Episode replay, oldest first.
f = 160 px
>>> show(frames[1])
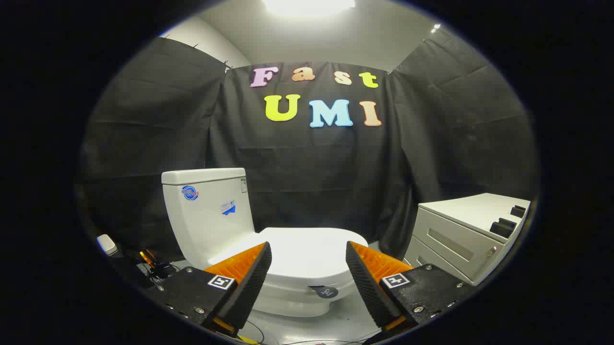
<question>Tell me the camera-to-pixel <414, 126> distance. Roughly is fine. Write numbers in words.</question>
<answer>Nine hundred seventy-eight millimetres.</answer>
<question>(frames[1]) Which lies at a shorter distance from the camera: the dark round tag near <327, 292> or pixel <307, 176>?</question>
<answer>The dark round tag near <327, 292>.</answer>
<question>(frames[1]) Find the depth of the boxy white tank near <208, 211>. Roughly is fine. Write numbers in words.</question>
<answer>Three hundred seventy-nine millimetres.</answer>
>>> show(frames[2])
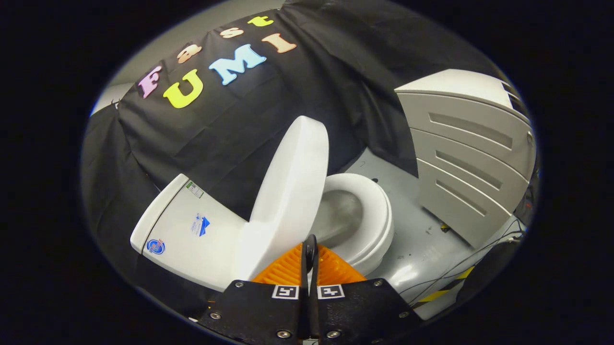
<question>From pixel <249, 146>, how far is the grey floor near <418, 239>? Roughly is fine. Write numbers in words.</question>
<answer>One thousand one hundred seven millimetres.</answer>
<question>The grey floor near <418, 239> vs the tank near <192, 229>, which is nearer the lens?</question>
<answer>The tank.</answer>
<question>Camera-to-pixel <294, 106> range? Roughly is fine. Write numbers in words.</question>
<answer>Nine hundred twenty-eight millimetres.</answer>
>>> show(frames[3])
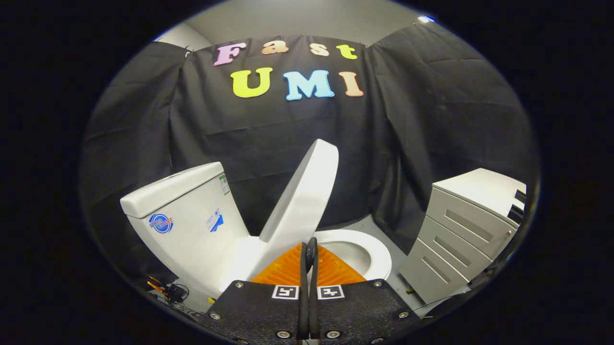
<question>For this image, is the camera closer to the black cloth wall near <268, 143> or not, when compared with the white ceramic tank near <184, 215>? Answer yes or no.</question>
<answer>No.</answer>
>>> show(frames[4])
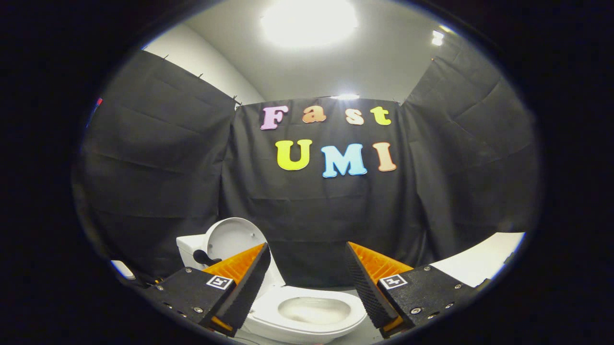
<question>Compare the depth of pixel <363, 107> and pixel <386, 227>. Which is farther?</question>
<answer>Pixel <363, 107>.</answer>
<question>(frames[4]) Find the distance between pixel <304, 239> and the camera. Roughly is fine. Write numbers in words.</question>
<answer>One thousand eighty-five millimetres.</answer>
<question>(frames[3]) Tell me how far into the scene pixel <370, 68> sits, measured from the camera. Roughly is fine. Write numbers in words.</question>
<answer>Nine hundred eighty-five millimetres.</answer>
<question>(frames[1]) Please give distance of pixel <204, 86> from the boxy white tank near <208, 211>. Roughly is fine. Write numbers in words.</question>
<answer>One thousand four hundred seven millimetres.</answer>
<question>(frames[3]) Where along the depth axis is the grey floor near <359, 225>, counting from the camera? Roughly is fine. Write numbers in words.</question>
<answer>One thousand two hundred twenty millimetres.</answer>
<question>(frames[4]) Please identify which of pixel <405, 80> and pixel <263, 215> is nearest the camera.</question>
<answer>Pixel <263, 215>.</answer>
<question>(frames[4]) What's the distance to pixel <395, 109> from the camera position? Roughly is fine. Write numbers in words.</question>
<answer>One thousand three hundred eighty millimetres.</answer>
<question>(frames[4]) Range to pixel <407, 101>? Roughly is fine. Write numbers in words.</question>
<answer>One thousand one hundred ninety-one millimetres.</answer>
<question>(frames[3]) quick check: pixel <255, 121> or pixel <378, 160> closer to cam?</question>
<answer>Pixel <255, 121>.</answer>
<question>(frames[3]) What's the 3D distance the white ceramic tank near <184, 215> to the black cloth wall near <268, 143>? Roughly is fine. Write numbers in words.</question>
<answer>Eight hundred thirty-three millimetres.</answer>
